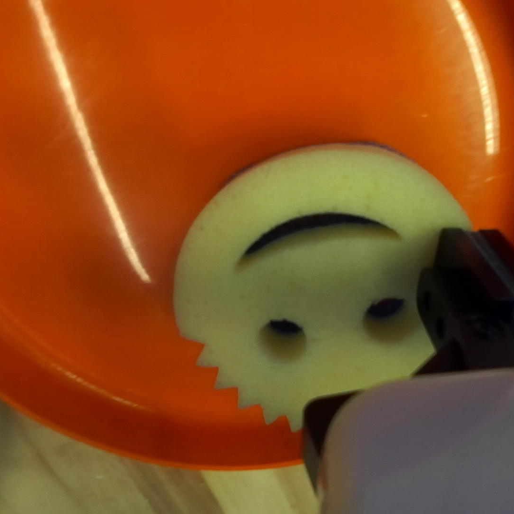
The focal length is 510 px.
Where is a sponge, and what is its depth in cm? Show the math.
Position in the image: (312, 277)
Endpoints: (190, 338), (461, 209)
Span in pixels = √((461 - 190)² + (338 - 209)²) = 300 px
True span ≈ 9.7 cm
Distance = focal length × true span / span in pixels = 510 × 9.7 / 300 = 16.5 cm
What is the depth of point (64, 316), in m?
0.22
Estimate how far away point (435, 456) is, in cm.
6.8
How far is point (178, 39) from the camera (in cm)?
17.2
